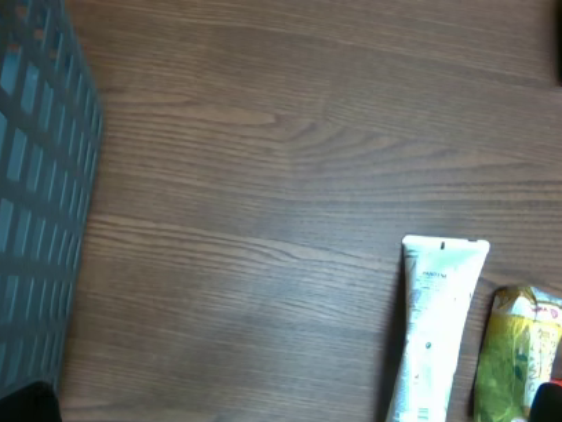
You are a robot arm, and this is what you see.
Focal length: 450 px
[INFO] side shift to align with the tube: Right by 138 millimetres.
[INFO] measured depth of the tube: 397 millimetres.
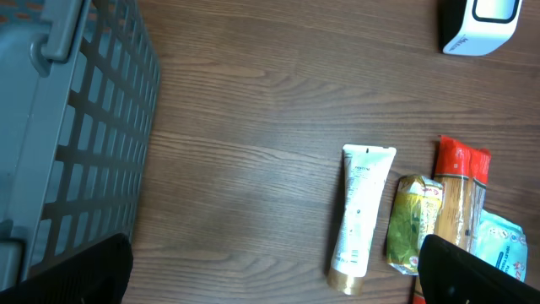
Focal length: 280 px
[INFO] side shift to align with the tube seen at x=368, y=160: Right by 140 millimetres.
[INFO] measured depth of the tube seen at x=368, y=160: 397 millimetres.
